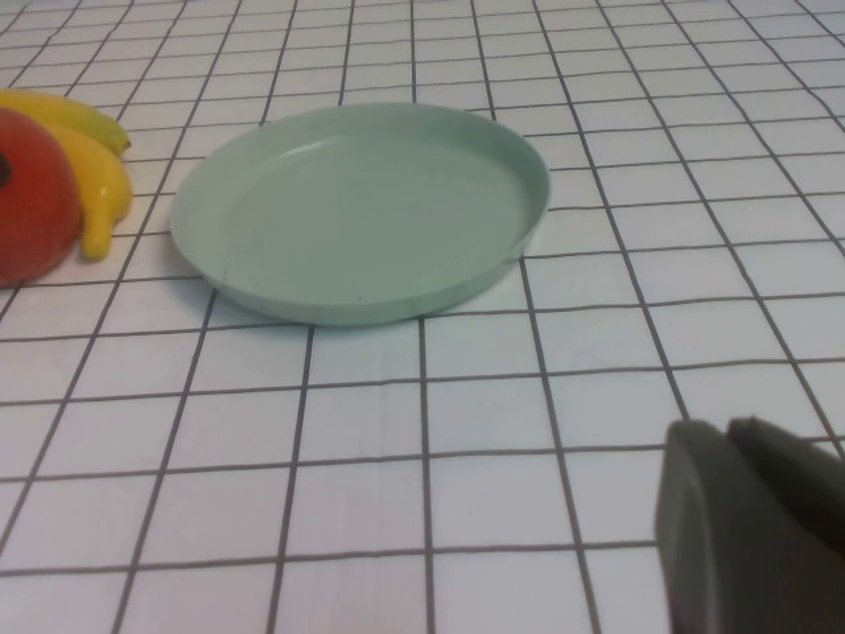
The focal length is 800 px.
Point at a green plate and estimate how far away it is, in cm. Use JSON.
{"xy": [355, 210], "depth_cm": 41.5}
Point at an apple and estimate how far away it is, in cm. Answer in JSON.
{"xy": [33, 197], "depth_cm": 35.3}
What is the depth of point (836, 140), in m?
0.453
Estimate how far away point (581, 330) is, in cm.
34.0
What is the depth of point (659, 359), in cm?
32.4
